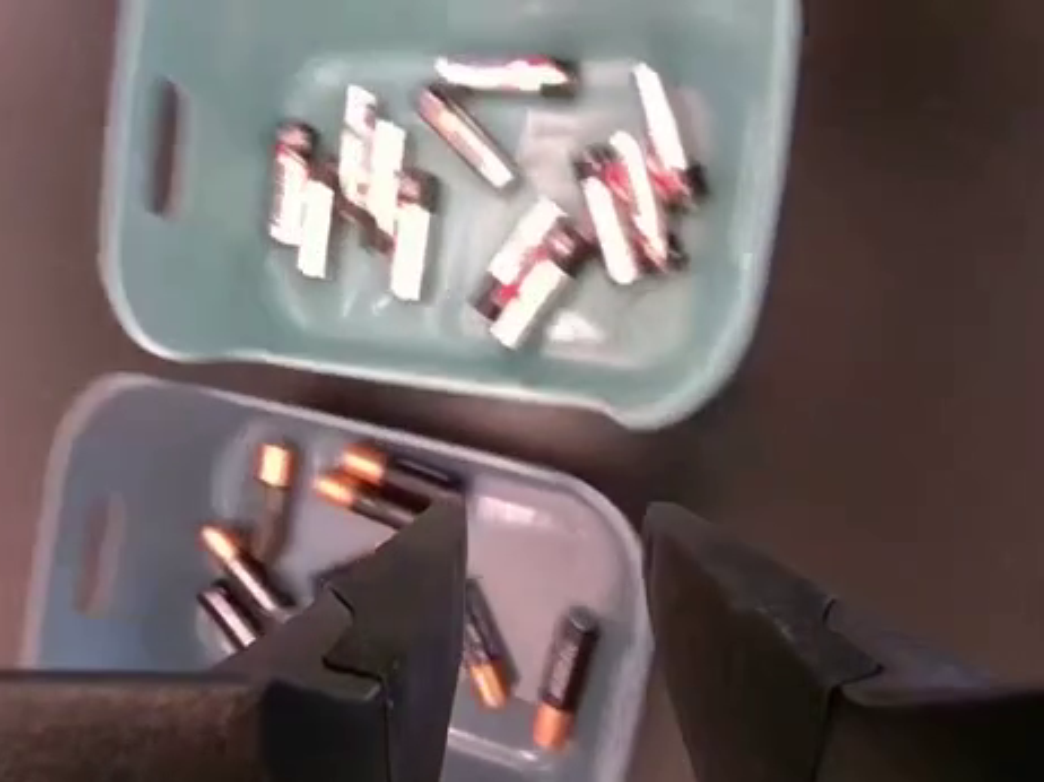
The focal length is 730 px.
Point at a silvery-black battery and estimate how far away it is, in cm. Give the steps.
Position in the image: (507, 75)
Endpoints: (437, 75), (577, 75)
Apparent span = 577 − 437 = 140 px
Real span ≈ 5.4 cm
Distance from the camera = focal length × real span ÷ apparent span = 730 × 5.4 ÷ 140 = 28.2 cm
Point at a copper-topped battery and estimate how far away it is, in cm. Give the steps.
Position in the image: (577, 636)
Endpoints: (547, 746), (583, 608)
Apparent span = √((583 − 547)² + (746 − 608)²) = 143 px
Real span ≈ 5.3 cm
Distance from the camera = focal length × real span ÷ apparent span = 730 × 5.3 ÷ 143 = 27.1 cm
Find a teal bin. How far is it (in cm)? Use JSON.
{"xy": [229, 64], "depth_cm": 27.2}
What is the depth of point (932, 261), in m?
0.246
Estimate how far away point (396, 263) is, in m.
0.286
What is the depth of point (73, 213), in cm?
34.1
